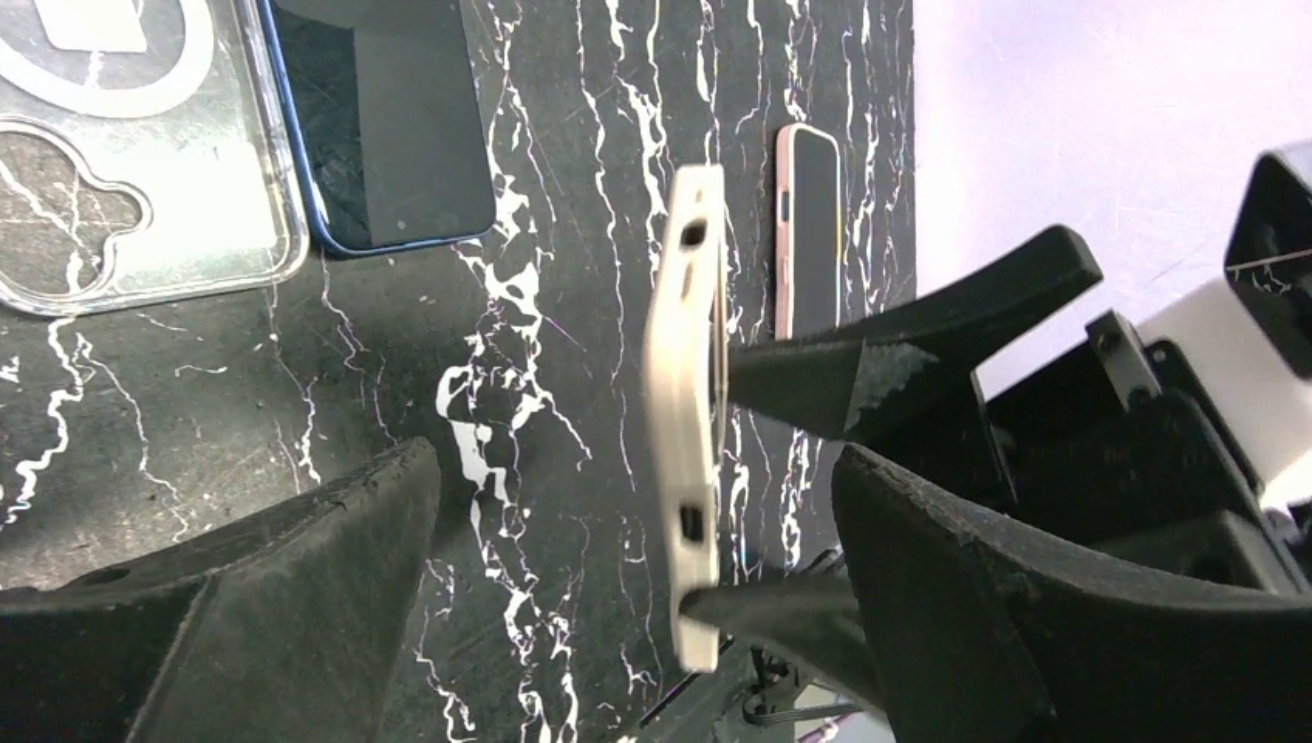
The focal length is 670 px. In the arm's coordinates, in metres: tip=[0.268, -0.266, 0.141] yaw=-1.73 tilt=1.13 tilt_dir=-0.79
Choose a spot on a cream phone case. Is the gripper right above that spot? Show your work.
Cream phone case: pixel (690, 279)
Going straight down, the gripper lands at: (633, 457)
Offset right in the image ≈ -0.010 m, ignoring height (the point only appears right of the landing spot because of the viewpoint)
Offset up in the image ≈ 0.038 m
Image right, in the arm's axes = (cos(yaw), sin(yaw)) = (cos(-1.73), sin(-1.73)) = (-0.159, -0.987)
Image up, in the arm's axes = (-sin(yaw), cos(yaw)) = (0.987, -0.159)
Move = offset right * image right + offset up * image up = -0.010 * (-0.159, -0.987) + 0.038 * (0.987, -0.159) = (0.039, 0.004) m
Goal = tip + move = (0.268, -0.266) + (0.039, 0.004) = (0.307, -0.262) m
Length of the move = sqrt(0.039^2 + 0.004^2) = 0.039 m
Lined up (within 0.02 m)? 0.039 >= 0.02, so no
